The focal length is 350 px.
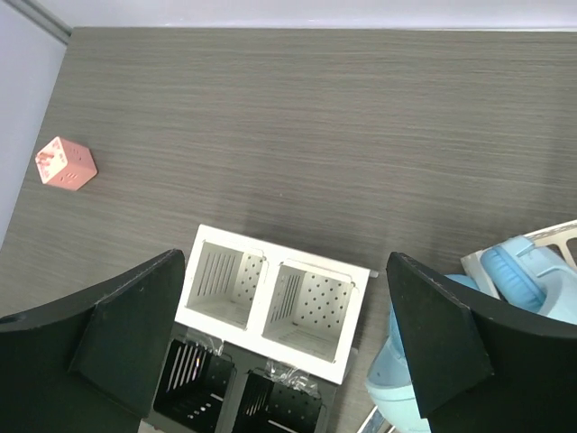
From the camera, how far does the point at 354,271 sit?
0.331m

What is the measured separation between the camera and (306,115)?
0.516 metres

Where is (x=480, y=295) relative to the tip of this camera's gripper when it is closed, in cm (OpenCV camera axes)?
(5.5, 0.4, -5.4)

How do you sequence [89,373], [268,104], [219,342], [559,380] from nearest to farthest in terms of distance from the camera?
[559,380], [89,373], [219,342], [268,104]

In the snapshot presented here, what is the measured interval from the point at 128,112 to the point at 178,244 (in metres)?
0.263

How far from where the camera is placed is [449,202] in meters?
0.439

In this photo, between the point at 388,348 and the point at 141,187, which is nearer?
the point at 388,348

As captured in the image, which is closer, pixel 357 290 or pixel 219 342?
pixel 357 290

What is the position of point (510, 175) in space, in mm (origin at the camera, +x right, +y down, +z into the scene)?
(267, -49, 423)

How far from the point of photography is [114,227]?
1.908 ft

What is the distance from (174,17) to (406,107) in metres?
0.423

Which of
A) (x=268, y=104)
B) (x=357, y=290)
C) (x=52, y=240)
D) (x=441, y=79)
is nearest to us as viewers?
(x=357, y=290)

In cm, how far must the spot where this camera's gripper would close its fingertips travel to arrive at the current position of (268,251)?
21.1

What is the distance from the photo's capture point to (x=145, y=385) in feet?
0.365

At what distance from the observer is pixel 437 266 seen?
0.430 metres

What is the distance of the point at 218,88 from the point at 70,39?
14.75 inches

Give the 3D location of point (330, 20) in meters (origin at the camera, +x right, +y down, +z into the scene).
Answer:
(0.060, -0.292, 0.522)

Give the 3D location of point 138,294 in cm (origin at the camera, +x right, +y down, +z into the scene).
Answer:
(-4.5, 2.4, 10.5)

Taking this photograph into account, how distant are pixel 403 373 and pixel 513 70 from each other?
392 millimetres

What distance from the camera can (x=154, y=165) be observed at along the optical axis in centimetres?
58.0

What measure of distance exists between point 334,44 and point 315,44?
0.028 m

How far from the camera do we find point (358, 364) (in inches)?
17.23

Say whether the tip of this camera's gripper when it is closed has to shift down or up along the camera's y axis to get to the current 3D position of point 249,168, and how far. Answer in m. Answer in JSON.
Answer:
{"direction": "up", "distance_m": 0.089}

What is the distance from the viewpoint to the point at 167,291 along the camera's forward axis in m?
0.130

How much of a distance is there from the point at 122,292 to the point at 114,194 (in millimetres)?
561

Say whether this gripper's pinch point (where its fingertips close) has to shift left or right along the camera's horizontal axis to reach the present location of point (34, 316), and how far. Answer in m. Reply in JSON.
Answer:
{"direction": "left", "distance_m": 0.053}

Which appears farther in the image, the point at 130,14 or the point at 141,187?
the point at 130,14
